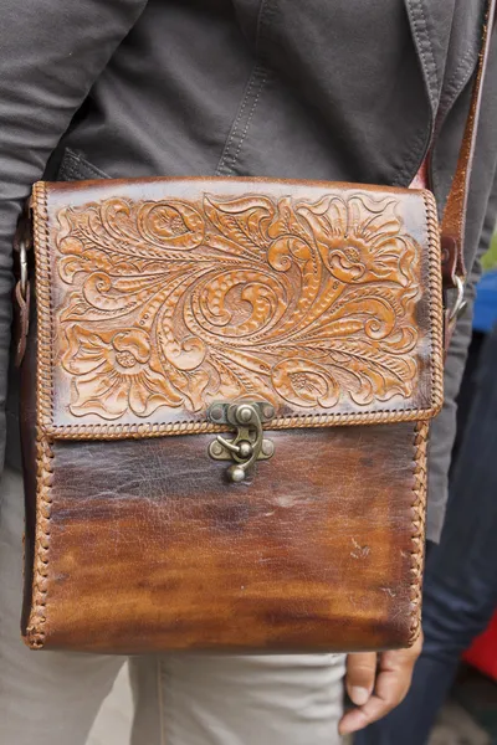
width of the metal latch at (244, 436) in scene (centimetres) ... 3.6
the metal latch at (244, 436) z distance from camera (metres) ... 0.765
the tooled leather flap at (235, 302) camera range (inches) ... 30.3
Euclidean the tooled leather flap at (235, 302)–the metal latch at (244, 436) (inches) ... 3.3
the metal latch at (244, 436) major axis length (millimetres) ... 50
